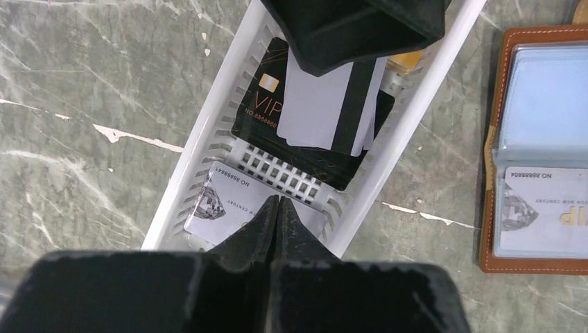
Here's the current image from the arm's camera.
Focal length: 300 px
Query: what depth is the surface at 282,221 at
Result: The surface at 282,221 sits about 0.11 m away.
Query: What is the depth value of the surface at 349,70?
Result: That's 0.18 m.
Query: does the camera sit more than 0.2 m from the surface at 265,214
Result: No.
Query: Tell me how far into the scene the surface at 320,202 sits, measured from the camera.
Result: 0.21 m, roughly.
